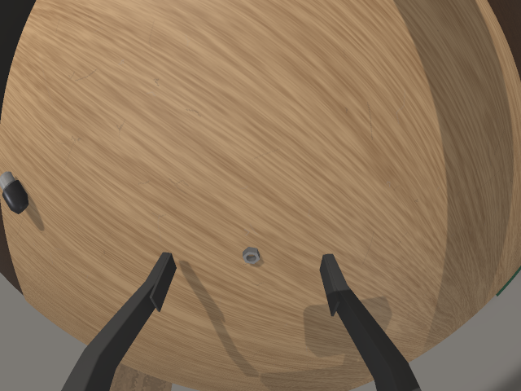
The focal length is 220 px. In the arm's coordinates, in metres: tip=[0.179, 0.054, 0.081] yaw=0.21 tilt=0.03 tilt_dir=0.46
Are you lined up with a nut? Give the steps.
Nut: pixel (249, 257)
Spot straight below the gripper: (246, 257)
Gap right in the image ≈ 0.002 m
Gap up in the image ≈ -0.004 m
Image right, in the arm's axes = (cos(yaw), sin(yaw)) = (cos(0.21), sin(0.21)) = (0.978, 0.208)
Image up, in the arm's axes = (-sin(yaw), cos(yaw)) = (-0.208, 0.978)
Move = gap right × image right + gap up × image up = 0.002 × (0.978, 0.208) + (-0.004) × (-0.208, 0.978) = (0.003, -0.003) m
New position = tip + move = (0.179, 0.054) + (0.003, -0.003) = (0.182, 0.051) m
Distance to move = √(0.003² + (-0.003)²) = 0.004 m
Lined up (within 0.02 m)? 0.004 < 0.02, so yes
